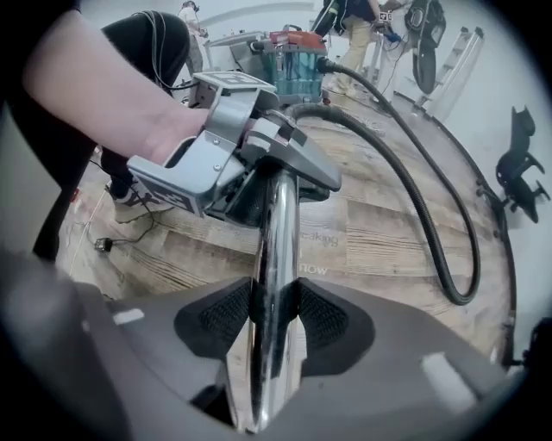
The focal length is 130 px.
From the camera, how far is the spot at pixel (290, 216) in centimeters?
11.3 centimeters

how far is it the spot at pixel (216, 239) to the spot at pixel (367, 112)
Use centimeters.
122.0 centimeters

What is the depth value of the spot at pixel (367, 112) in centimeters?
68.1 centimeters

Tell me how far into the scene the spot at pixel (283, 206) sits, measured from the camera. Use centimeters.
11.4 centimeters

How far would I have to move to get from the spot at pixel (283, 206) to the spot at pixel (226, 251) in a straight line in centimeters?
23.9 centimeters

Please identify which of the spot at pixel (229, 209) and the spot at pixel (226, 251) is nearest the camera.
the spot at pixel (229, 209)

